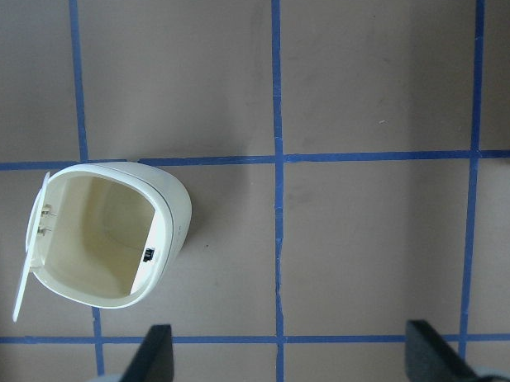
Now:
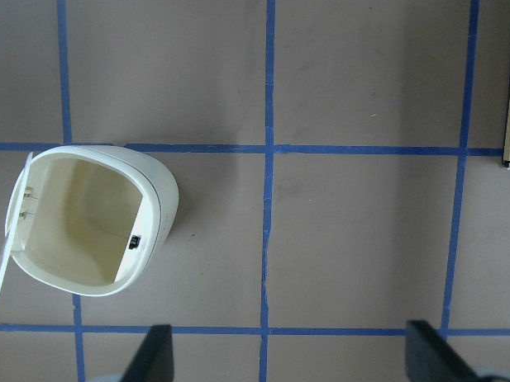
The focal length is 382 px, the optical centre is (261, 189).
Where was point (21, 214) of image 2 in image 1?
[39, 231]
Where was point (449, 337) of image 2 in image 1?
[468, 343]
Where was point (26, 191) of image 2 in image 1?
[45, 209]
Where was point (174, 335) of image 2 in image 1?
[191, 343]
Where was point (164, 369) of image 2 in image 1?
on the gripper
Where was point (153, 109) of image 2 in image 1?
[164, 124]
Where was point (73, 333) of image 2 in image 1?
[93, 344]
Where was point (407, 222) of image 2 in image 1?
[421, 227]
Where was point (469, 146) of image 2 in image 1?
[480, 148]
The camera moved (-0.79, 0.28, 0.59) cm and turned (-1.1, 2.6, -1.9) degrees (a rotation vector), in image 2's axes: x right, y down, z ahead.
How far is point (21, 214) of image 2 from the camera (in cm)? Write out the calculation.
In image 1: (39, 231)
Lens distortion: small
With the camera's turn undone = (39, 231) rotated by (1.1, -2.6, 1.9) degrees = (14, 217)
Shift in x = 14 - 21 = -7 px, too small to triangulate
Depth ≈ 33.6 cm
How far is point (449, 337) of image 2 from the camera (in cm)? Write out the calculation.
In image 1: (468, 343)
Lens distortion: small
With the camera's turn undone = (468, 343) rotated by (1.1, -2.6, 1.9) degrees = (440, 337)
Shift in x = 440 - 449 = -9 px, too small to triangulate
Depth ≈ 50.8 cm
